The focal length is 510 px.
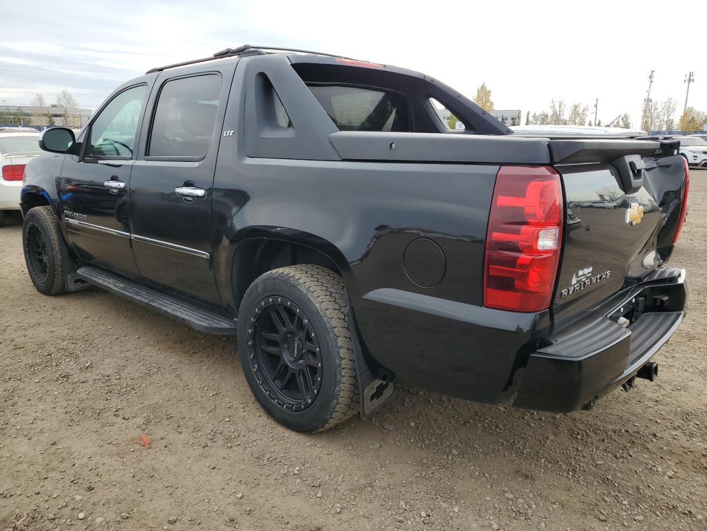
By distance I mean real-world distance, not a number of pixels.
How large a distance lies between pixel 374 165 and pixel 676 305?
1.76 meters

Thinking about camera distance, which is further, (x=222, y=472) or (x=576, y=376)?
(x=222, y=472)

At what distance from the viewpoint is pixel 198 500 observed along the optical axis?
2.16 meters

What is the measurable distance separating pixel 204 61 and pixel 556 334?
2.59 metres

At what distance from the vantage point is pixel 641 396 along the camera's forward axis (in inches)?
118

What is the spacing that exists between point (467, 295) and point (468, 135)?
598 mm

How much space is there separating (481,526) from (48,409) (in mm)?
2355

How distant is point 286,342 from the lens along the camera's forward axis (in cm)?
258

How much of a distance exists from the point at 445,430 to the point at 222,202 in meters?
1.67

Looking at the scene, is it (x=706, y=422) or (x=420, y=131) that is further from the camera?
(x=420, y=131)

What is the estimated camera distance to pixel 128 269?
3645mm

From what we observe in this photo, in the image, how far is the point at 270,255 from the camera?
282 centimetres

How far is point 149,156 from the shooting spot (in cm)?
328

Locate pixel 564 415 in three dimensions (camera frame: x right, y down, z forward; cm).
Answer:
(117, 83, 284)

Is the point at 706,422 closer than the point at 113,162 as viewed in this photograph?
Yes

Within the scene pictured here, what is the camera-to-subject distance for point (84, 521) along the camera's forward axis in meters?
2.04

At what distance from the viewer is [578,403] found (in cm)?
187

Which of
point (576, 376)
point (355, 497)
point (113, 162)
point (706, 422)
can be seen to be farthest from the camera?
point (113, 162)

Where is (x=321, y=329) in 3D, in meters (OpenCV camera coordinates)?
(-0.14, 0.29, 2.29)

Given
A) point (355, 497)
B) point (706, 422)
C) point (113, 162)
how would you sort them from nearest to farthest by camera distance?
point (355, 497) < point (706, 422) < point (113, 162)

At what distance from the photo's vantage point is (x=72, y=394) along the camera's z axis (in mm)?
2996

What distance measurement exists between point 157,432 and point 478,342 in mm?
1752

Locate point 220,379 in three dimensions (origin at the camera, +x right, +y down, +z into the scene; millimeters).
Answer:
(-834, 714, 3205)
